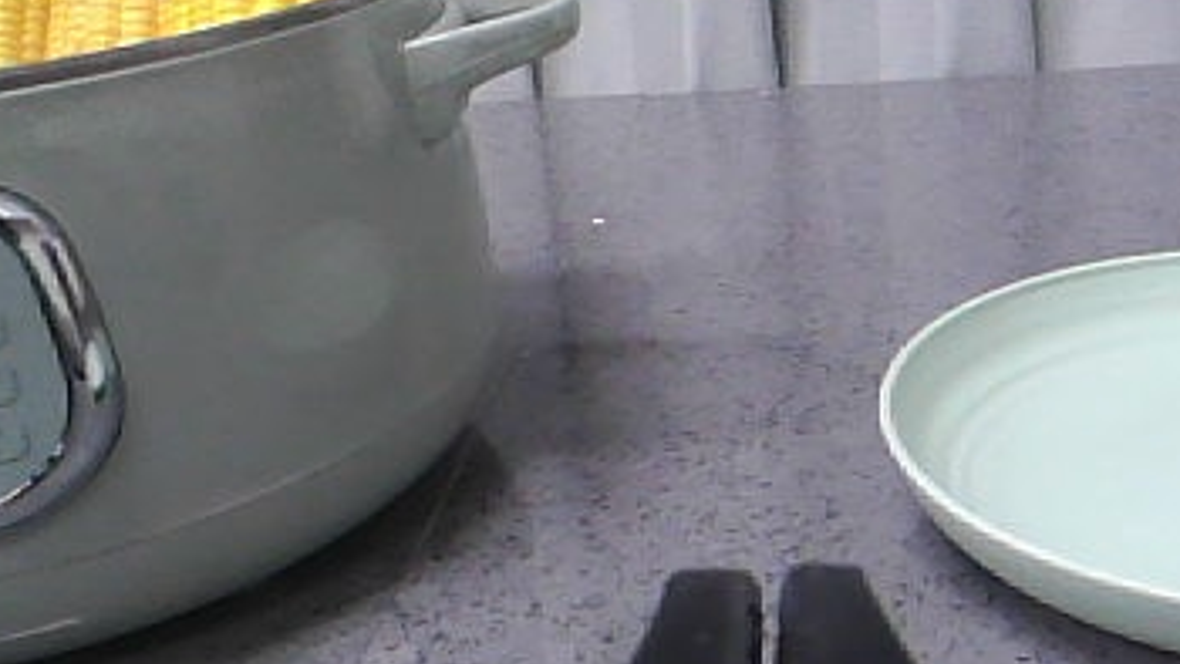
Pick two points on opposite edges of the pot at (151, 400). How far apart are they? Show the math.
Real size ≈ 12.0 cm
Endpoints: (56, 63), (207, 598)
Size in the image = sqrt((207 - 56)^2 + (598 - 63)^2) = 556 px
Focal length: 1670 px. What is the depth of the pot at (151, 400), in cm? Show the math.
Depth = focal length * real size / size in the image = 1670 * 12.0 / 556 = 36.0 cm
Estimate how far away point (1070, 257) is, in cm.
57.9
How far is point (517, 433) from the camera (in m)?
0.47
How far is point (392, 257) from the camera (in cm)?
38.8
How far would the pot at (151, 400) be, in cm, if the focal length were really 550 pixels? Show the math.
Depth = focal length * real size / size in the image = 550 * 12.0 / 556 = 11.9 cm
